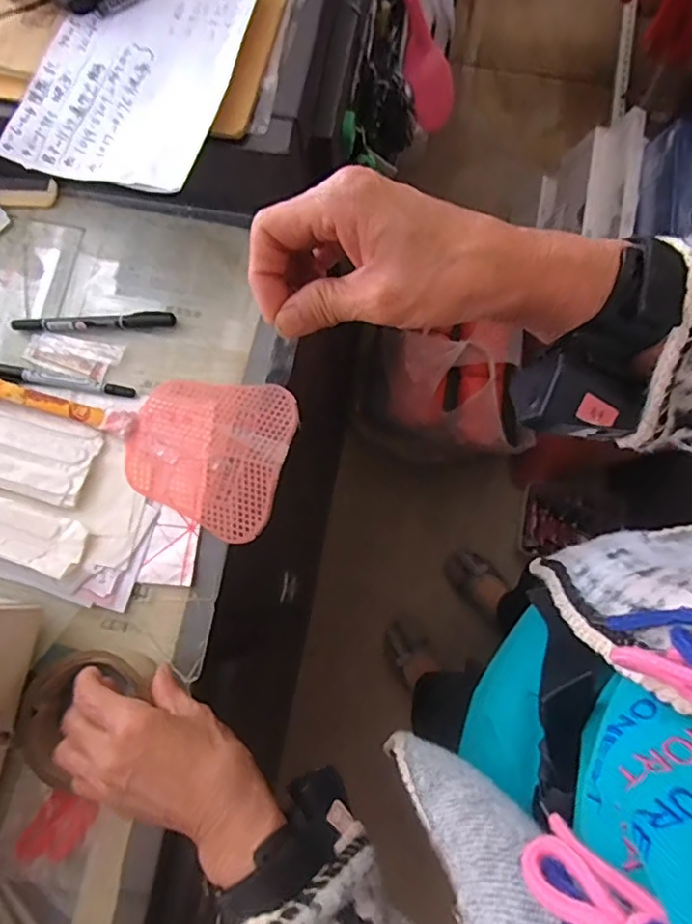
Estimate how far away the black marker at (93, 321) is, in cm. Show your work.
Opposite edges: (9, 324), (177, 320)
True size across the line of sight ≈ 14.3 cm
Apparent size = sqrt((177 - 9)^2 + (324 - 320)^2) = 168 px
Focal length ≈ 590 px
Depth = focal length * true size / apparent size = 590 * 14.3 / 168 = 50.2 cm
